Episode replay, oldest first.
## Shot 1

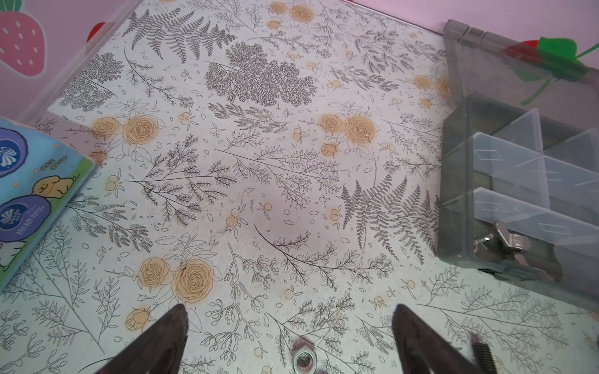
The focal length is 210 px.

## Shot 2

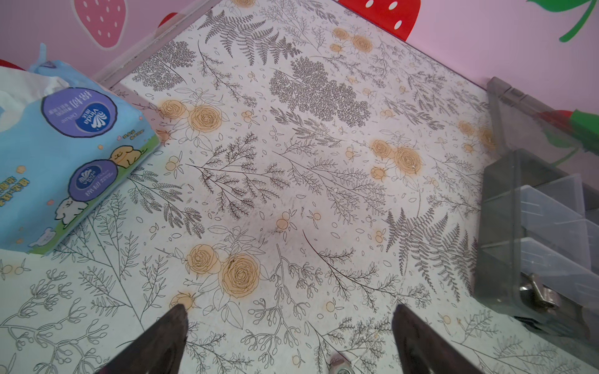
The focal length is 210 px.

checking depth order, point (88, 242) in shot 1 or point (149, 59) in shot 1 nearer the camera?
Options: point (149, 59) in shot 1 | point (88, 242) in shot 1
point (88, 242) in shot 1
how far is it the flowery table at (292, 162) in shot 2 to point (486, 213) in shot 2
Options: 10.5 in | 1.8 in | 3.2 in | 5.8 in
10.5 in
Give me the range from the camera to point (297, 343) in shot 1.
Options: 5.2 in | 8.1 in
8.1 in
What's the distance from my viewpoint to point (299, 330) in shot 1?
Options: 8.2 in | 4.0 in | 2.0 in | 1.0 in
8.2 in
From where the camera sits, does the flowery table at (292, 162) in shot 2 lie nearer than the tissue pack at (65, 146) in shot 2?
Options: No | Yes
No
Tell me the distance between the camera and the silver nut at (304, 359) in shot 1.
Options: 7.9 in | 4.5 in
7.9 in
